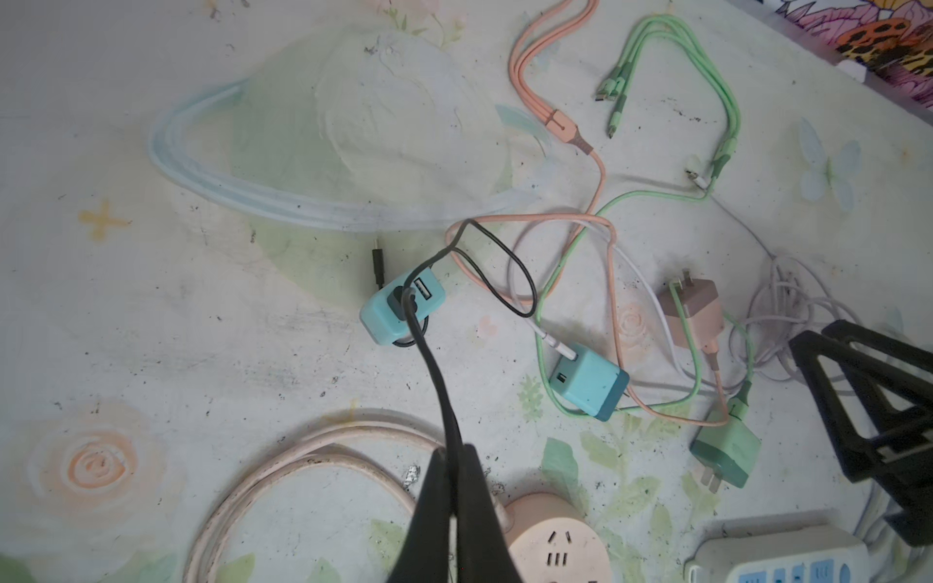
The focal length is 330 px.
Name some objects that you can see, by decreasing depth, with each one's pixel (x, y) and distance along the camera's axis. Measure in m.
- white power strip: [823, 554], 0.307 m
- green charging cable: [670, 28], 0.305 m
- green charger: [729, 452], 0.281 m
- blue charger: [593, 383], 0.246 m
- white power strip: [547, 540], 0.233 m
- white cable: [207, 550], 0.203 m
- blue charger: [382, 316], 0.196 m

